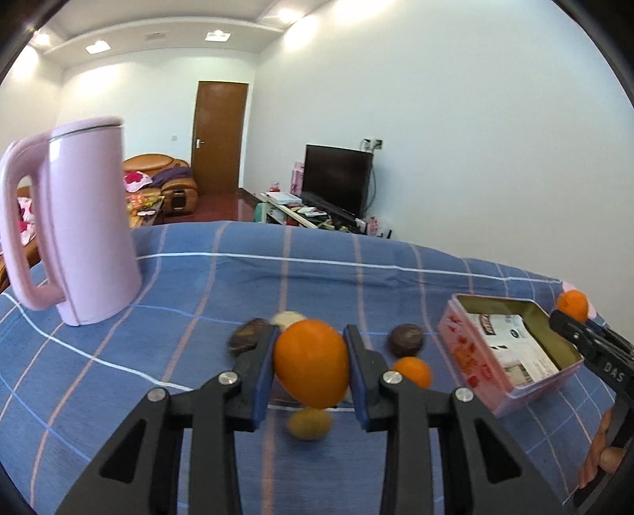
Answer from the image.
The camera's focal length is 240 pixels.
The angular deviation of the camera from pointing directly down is 65°.
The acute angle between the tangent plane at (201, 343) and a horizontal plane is 0°.
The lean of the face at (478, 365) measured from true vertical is 1°.
